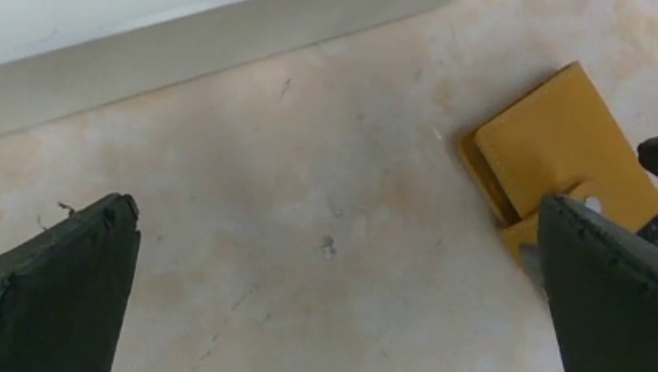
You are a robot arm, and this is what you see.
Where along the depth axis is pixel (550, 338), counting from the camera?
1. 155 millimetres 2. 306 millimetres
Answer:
2. 306 millimetres
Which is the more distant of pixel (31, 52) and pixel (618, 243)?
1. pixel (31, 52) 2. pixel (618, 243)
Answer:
1. pixel (31, 52)
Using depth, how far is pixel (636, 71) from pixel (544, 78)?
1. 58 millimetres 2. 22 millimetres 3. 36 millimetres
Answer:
1. 58 millimetres
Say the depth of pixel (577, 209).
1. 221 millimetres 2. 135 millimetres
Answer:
2. 135 millimetres
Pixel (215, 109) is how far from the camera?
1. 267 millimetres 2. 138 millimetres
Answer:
1. 267 millimetres
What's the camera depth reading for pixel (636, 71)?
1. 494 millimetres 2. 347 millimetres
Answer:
2. 347 millimetres
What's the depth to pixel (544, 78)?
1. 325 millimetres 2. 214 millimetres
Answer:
1. 325 millimetres
